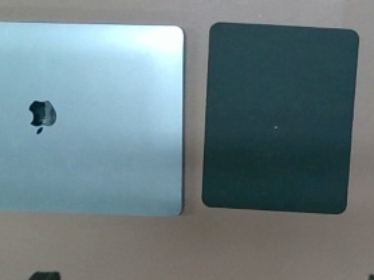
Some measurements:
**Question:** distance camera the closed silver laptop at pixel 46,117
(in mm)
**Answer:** Approx. 572 mm.

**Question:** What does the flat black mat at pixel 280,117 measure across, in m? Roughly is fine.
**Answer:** Approx. 0.16 m.

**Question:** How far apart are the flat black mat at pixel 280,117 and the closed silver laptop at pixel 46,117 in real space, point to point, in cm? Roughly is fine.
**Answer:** Approx. 26 cm.

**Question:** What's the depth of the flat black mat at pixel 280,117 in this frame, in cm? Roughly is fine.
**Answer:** Approx. 57 cm.

